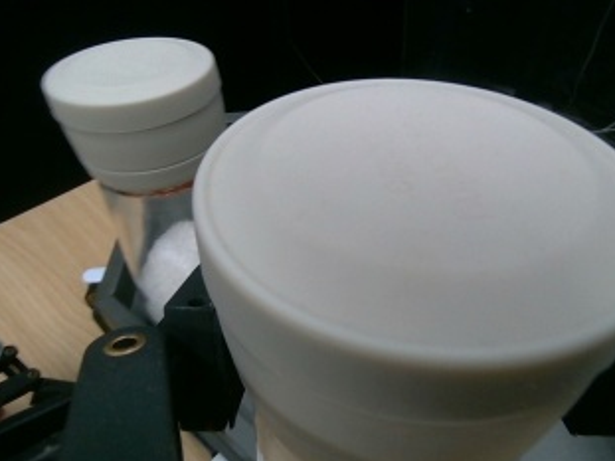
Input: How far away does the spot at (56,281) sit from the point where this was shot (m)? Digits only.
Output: 0.388
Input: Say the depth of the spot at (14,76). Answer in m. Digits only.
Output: 0.875
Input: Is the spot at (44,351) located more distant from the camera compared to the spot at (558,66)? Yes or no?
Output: no
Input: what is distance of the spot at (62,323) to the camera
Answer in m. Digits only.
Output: 0.357
